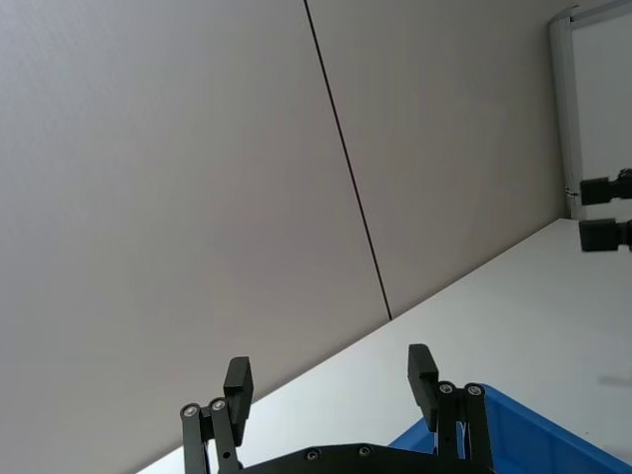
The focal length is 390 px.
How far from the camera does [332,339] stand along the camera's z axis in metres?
0.57

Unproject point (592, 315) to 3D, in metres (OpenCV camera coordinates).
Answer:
(0.342, 0.098, 0.482)

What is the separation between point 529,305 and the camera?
0.54 meters

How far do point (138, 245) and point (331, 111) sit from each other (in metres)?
0.29

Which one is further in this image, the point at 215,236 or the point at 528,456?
the point at 215,236

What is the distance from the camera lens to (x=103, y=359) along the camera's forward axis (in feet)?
1.42

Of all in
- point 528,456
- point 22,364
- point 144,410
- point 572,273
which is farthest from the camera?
point 572,273

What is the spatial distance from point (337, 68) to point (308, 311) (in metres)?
0.33

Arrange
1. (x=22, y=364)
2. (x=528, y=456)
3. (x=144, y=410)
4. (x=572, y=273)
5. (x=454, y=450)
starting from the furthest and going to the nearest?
(x=572, y=273)
(x=144, y=410)
(x=22, y=364)
(x=528, y=456)
(x=454, y=450)

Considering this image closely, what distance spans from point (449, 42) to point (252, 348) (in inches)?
20.38

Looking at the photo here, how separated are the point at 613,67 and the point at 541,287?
34.3 cm

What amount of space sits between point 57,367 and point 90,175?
0.21 meters

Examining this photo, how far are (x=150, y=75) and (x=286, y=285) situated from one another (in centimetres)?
29.3

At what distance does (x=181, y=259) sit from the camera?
1.494 ft

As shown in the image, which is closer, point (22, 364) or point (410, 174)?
point (22, 364)

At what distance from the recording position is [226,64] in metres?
0.44

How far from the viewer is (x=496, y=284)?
2.002ft

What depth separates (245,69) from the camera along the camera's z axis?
0.45 m

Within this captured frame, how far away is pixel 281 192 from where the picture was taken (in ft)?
1.63

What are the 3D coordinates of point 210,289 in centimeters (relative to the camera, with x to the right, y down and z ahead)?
(-12.8, 6.4, 47.6)

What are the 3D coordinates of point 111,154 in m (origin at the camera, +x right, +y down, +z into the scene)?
(-0.213, -0.086, 0.405)

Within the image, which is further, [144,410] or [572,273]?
[572,273]

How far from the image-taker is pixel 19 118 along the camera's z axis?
36.7 cm
